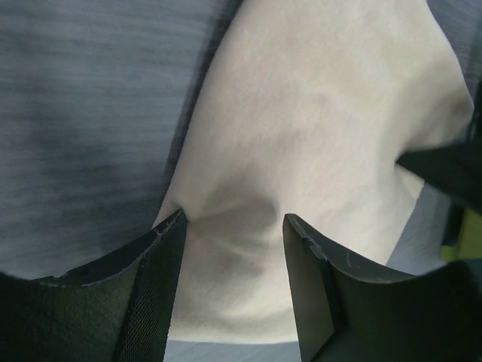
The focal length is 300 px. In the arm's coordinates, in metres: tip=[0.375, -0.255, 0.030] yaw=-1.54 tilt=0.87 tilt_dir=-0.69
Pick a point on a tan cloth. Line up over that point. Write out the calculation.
Tan cloth: pixel (301, 151)
Where the gripper would land: (228, 215)
Offset right in the picture ~ 0.049 m
Offset up in the picture ~ 0.030 m
Picture right, in the arm's axes = (cos(yaw), sin(yaw)) = (cos(-1.54), sin(-1.54)) = (0.031, -1.000)
Picture up, in the arm's axes = (-sin(yaw), cos(yaw)) = (1.000, 0.031)
Move = offset right * picture right + offset up * picture up = 0.049 * (0.031, -1.000) + 0.030 * (1.000, 0.031) = (0.032, -0.048) m
New position = tip + move = (0.375, -0.255) + (0.032, -0.048) = (0.407, -0.303) m
Distance to move = sqrt(0.032**2 + (-0.048)**2) = 0.058 m
Lined up already (within 0.02 m)? 0.058 >= 0.02, so no
